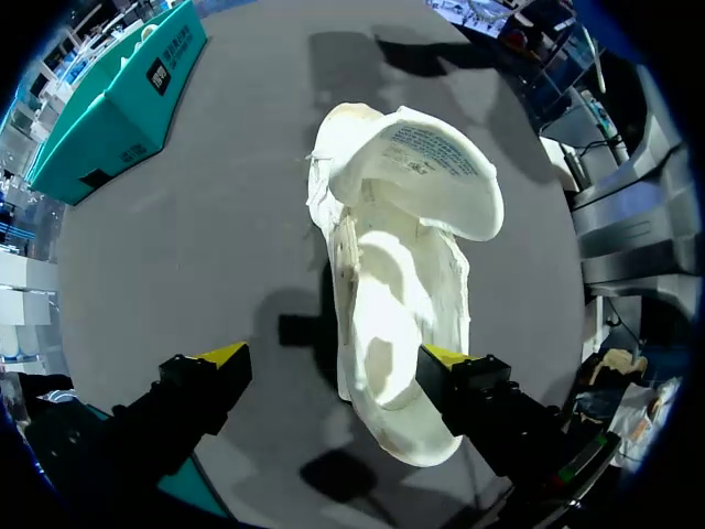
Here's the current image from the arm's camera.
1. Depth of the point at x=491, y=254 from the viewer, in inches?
In camera coordinates, the point at x=491, y=254 has a depth of 8.7 in.
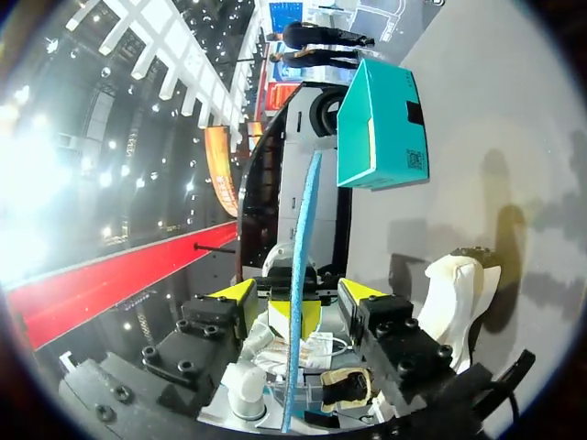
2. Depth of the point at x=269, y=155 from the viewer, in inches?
In camera coordinates, the point at x=269, y=155 has a depth of 105.0 in.
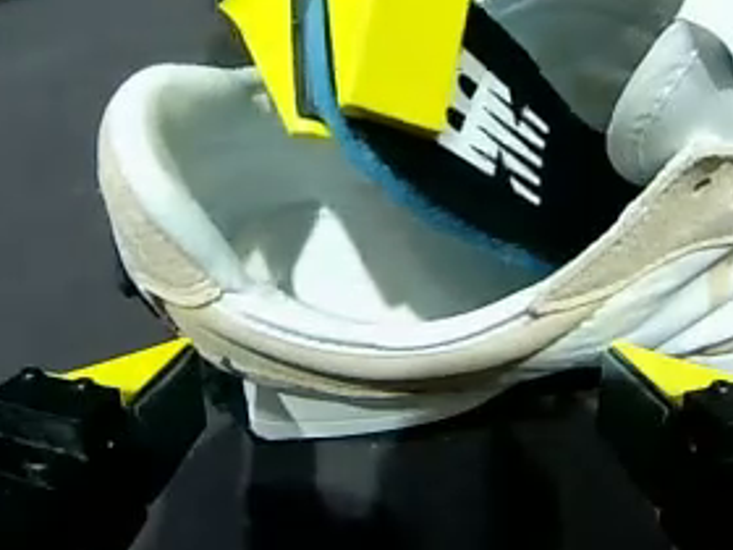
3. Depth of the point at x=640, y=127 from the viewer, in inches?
In camera coordinates, the point at x=640, y=127 has a depth of 3.1 in.
